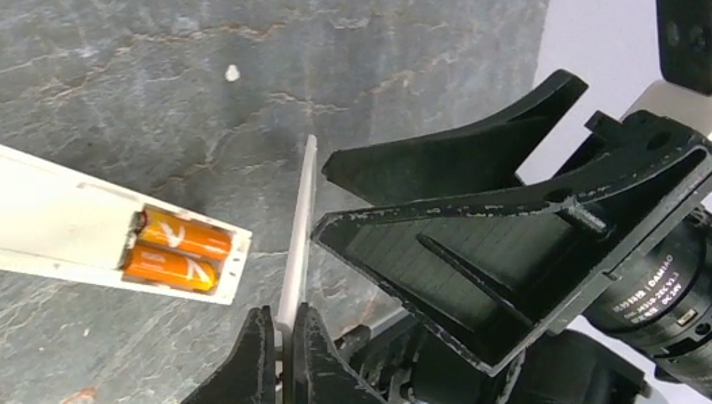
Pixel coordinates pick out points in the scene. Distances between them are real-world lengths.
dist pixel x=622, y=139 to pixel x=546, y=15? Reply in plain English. From pixel x=622, y=139 to pixel x=546, y=15 it is 43.8 centimeters.
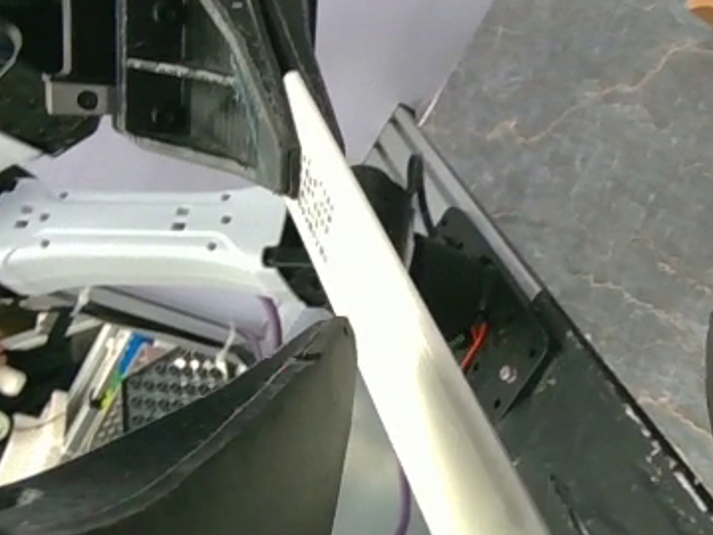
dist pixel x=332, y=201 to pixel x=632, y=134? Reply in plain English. From pixel x=332, y=201 to pixel x=632, y=134 it is 37.6 centimeters.
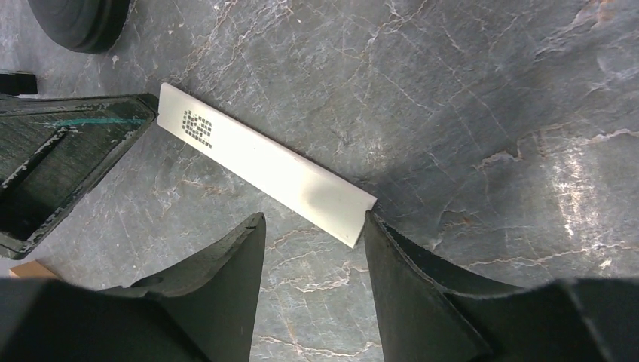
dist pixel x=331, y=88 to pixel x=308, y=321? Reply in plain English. From pixel x=331, y=88 to pixel x=308, y=321 it is 13.0 centimeters.
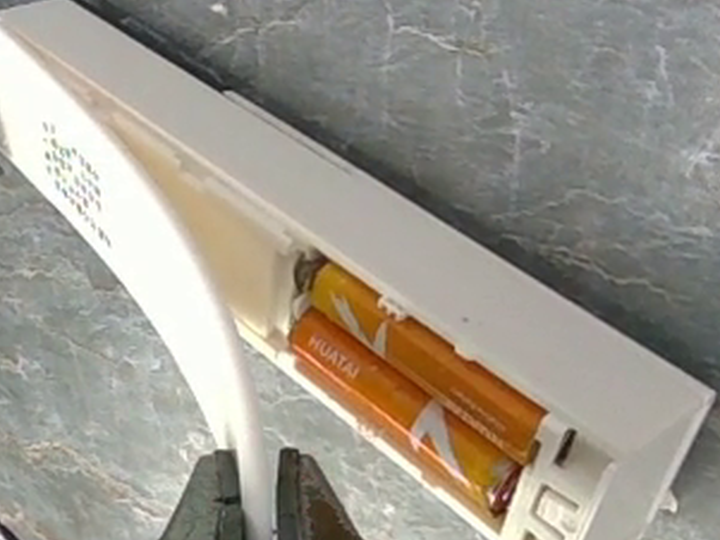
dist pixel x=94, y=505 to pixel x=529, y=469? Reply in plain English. From pixel x=94, y=505 to pixel x=529, y=469 it is 18.4 centimeters.
